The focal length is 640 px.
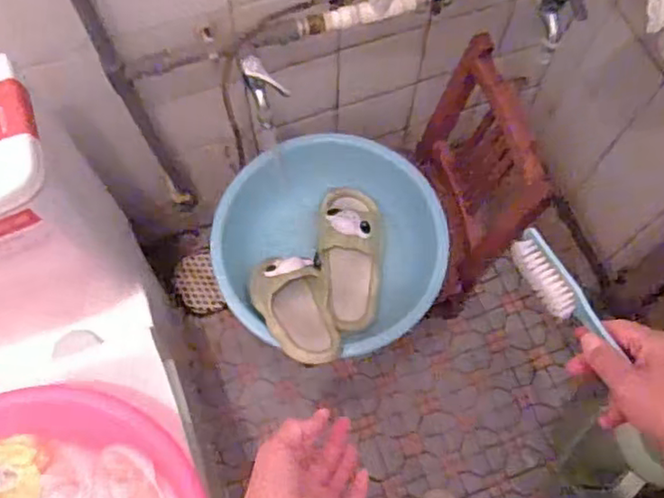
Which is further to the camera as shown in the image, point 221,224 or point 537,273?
point 221,224

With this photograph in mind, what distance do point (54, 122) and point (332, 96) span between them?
459 millimetres

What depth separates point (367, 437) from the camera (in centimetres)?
121.8

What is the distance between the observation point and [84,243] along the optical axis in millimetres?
826

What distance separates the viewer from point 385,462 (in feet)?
3.951

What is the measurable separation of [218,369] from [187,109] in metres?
0.533

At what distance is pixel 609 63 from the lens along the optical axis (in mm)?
1053

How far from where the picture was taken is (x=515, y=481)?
1.157 m

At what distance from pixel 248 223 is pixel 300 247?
92mm

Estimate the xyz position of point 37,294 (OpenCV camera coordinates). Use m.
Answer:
(-0.433, 0.067, 0.942)

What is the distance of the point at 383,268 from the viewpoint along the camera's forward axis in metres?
0.989

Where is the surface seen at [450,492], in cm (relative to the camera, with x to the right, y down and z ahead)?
(21.7, 44.6, 117.5)

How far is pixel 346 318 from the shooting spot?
963 mm

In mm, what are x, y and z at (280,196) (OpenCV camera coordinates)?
(-76, -77, 939)

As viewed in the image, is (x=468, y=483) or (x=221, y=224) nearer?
(x=221, y=224)

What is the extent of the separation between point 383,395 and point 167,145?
2.050ft

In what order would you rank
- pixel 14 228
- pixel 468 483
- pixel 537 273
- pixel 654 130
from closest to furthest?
pixel 537 273 < pixel 14 228 < pixel 654 130 < pixel 468 483

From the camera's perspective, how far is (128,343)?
89.6cm

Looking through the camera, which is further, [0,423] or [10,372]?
[10,372]

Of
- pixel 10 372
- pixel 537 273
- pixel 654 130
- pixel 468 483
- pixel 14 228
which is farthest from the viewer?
pixel 468 483

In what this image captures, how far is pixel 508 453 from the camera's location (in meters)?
1.179

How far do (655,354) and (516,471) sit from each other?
827 mm

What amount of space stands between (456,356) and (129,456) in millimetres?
720
